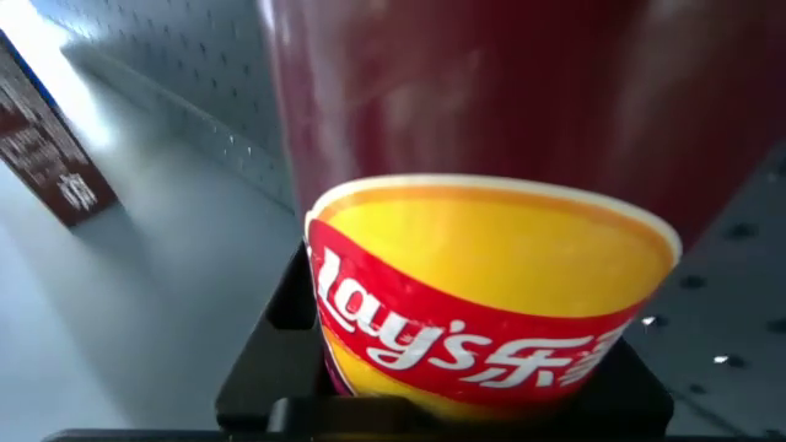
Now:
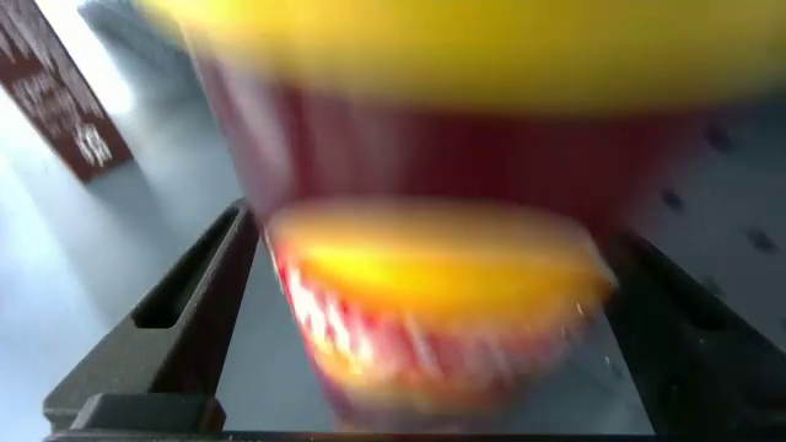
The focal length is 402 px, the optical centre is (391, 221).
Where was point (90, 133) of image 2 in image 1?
[75, 180]
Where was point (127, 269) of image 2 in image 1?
[116, 314]
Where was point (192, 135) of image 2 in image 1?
[177, 174]
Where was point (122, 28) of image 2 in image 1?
[104, 70]
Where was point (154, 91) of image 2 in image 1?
[137, 130]
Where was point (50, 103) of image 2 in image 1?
[35, 155]
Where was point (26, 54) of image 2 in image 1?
[11, 111]
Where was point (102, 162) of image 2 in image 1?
[88, 207]
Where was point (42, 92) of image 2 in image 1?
[27, 145]
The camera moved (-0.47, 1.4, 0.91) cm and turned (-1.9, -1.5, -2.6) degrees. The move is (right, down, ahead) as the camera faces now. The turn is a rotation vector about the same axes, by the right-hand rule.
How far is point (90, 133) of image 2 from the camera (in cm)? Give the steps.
Same point in image 1: (75, 180)
Lens distortion: small
Without the rotation = (75, 180) rotated by (1.9, 1.5, 2.6) degrees = (93, 154)
Disparity in y = 154 - 133 = 21 px
Pixels from centre = 154 - 221 = -67 px
Depth = (focal length * move down - pixels from centre * move ahead) / disparity = (402 * 1.4 - (-67) * 0.91) / 21 = (562.8 - (-60.97)) / 21 = 623.77 / 21 = 29.7 cm
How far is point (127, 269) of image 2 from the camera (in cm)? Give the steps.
Same point in image 1: (116, 314)
Lens distortion: small
Without the rotation = (116, 314) rotated by (1.9, 1.5, 2.6) degrees = (129, 287)
Disparity in y = 287 - 269 = 18 px
Pixels from centre = 287 - 221 = 66 px
Depth = (focal length * move down - pixels from centre * move ahead) / disparity = (402 * 1.4 - 66 * 0.91) / 18 = (562.8 - 60.06) / 18 = 502.74 / 18 = 27.9 cm
